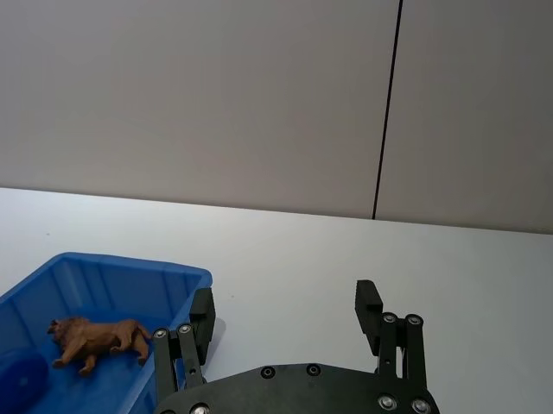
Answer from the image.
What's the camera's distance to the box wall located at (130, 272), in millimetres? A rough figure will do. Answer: 345
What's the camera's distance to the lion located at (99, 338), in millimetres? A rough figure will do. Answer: 323
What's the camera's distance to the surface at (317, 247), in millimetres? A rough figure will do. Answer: 499
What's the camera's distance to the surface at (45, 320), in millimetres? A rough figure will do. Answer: 340
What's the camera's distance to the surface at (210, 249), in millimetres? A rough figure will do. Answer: 495
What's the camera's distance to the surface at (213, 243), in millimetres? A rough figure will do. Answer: 507
